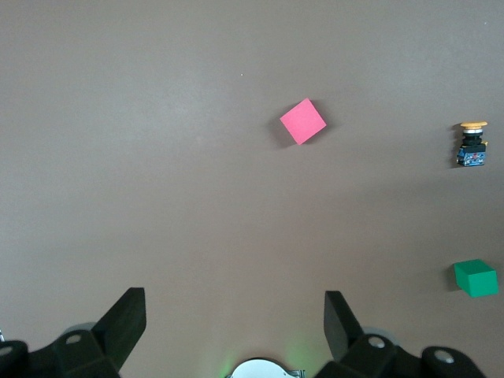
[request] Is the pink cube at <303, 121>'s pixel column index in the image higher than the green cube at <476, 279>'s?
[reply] no
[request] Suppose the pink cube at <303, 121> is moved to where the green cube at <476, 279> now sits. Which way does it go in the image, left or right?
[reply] right
